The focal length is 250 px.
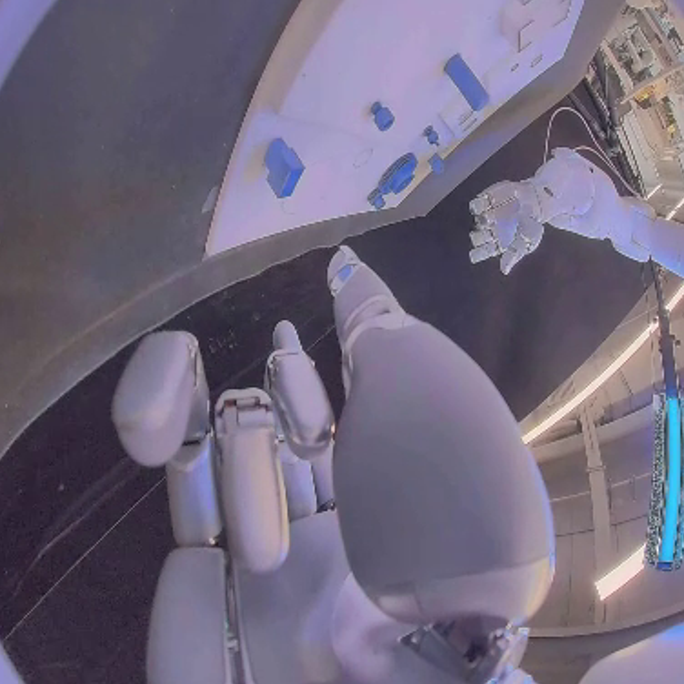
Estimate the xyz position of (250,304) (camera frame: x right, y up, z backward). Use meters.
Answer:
(-0.296, 0.098, -0.760)

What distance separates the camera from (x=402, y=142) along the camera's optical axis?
0.242m

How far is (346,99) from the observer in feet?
0.390

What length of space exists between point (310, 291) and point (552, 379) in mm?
1280

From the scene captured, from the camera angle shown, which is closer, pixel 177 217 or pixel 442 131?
pixel 177 217

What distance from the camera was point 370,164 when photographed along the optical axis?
0.803 ft

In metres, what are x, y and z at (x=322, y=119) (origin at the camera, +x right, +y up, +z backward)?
(-0.013, 0.106, -0.124)

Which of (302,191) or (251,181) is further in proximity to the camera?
(302,191)

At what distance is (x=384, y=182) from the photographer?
0.290 m

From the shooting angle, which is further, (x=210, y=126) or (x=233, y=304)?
(x=233, y=304)

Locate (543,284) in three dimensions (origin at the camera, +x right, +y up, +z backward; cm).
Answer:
(94.7, 23.7, -91.2)

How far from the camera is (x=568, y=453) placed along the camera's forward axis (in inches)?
68.59

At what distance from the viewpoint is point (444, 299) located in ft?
3.448

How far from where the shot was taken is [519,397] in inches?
42.32

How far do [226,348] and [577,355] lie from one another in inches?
64.05

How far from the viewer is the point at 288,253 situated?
0.313 m

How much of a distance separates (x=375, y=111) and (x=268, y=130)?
0.235 feet

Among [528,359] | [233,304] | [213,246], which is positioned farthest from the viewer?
[528,359]

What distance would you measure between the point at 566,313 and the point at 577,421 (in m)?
1.703

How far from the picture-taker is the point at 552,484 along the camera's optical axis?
5.867 ft

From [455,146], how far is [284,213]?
0.331m

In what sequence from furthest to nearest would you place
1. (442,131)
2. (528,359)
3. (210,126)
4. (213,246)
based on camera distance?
(528,359)
(442,131)
(213,246)
(210,126)

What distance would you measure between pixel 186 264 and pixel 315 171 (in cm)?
12.2
